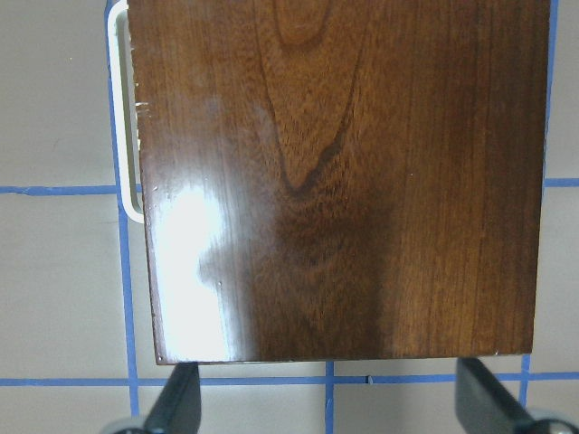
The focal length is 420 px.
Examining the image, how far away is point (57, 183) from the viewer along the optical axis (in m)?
0.483

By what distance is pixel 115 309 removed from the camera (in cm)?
50.4

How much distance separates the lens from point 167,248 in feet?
0.906

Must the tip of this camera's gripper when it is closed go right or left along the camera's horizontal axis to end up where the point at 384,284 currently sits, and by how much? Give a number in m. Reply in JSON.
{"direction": "right", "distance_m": 0.049}

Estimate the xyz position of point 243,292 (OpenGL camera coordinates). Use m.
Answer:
(-0.032, -0.049, -0.281)

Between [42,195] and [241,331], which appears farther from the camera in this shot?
[42,195]

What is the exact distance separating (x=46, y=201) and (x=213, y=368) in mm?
279

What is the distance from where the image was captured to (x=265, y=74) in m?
0.261

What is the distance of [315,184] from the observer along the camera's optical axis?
271mm

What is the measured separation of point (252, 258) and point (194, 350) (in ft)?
0.248

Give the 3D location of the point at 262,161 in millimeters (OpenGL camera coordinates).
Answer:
(-19, 37, -269)

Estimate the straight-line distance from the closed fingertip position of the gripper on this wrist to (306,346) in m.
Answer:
0.130

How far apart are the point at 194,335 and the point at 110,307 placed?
10.55 inches

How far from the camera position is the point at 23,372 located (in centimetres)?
51.4

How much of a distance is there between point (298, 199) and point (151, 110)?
108 mm

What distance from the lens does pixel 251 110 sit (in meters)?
0.264

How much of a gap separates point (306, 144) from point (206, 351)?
0.154 meters

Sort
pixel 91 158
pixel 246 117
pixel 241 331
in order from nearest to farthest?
1. pixel 246 117
2. pixel 241 331
3. pixel 91 158

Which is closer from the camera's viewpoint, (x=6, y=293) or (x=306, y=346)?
(x=306, y=346)

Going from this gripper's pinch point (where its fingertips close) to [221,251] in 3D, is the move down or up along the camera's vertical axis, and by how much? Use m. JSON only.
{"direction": "up", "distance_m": 0.036}

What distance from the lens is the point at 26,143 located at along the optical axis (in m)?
0.477

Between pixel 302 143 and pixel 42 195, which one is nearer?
pixel 302 143

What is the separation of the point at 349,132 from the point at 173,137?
0.367ft

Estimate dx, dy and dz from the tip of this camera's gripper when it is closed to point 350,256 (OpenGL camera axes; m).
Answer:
(0.026, 0.032, -0.118)

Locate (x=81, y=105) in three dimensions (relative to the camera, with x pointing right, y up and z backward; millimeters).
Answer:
(-236, 127, -471)

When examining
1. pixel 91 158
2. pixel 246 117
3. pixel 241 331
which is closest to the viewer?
pixel 246 117

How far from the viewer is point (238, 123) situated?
0.869ft
